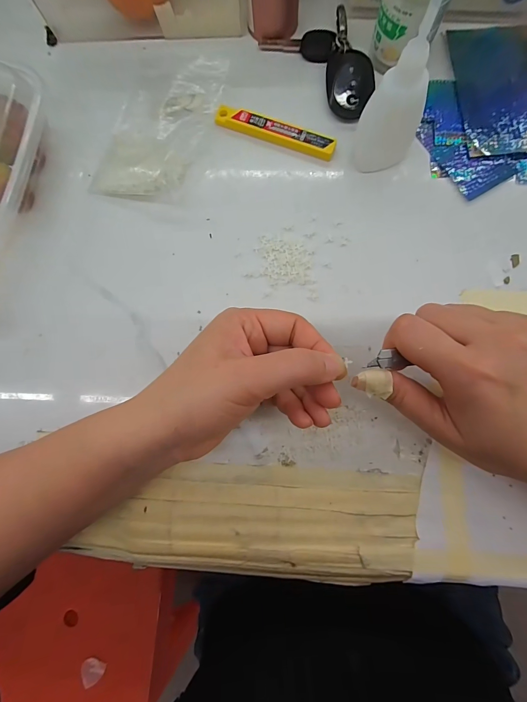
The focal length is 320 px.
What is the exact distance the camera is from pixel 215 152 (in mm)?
264

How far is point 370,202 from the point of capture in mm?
255

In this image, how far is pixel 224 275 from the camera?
253 millimetres

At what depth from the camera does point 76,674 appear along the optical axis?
46.7 centimetres

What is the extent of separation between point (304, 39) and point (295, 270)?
0.209 metres

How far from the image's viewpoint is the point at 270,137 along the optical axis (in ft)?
0.860

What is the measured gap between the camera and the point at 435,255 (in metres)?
0.249

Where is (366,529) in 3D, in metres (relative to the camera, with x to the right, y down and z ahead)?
(0.067, 0.117, 0.211)

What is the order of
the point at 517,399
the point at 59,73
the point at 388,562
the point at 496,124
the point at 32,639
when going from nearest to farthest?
the point at 517,399, the point at 388,562, the point at 496,124, the point at 59,73, the point at 32,639

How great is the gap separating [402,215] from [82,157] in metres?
0.270

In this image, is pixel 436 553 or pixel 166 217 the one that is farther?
pixel 166 217

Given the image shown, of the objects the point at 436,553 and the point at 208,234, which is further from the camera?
the point at 208,234

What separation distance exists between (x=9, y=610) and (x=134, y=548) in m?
0.429

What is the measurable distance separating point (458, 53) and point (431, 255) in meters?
0.180

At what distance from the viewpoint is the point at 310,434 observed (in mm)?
228

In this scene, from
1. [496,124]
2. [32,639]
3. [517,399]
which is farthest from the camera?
[32,639]

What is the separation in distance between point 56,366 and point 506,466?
0.312 m

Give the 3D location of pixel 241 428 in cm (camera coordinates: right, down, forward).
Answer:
(-1.6, 5.7, 23.6)

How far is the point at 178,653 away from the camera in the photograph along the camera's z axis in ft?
1.665

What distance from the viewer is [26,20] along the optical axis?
307 millimetres

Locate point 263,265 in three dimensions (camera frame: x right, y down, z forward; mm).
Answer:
(0, -67, 251)

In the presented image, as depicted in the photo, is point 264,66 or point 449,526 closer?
point 449,526

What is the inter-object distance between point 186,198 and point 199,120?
0.067 m
